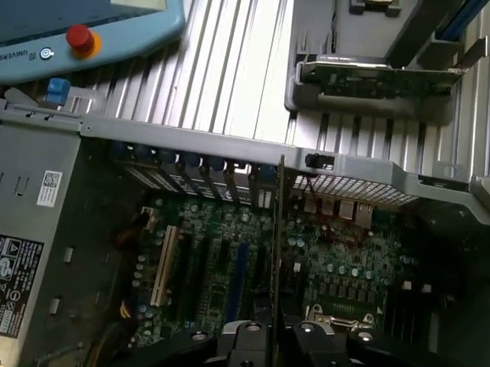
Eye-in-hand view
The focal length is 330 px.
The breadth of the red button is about 30 millimeters.
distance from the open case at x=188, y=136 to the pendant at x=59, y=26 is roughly 314 millimeters
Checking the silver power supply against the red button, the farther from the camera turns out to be the red button.
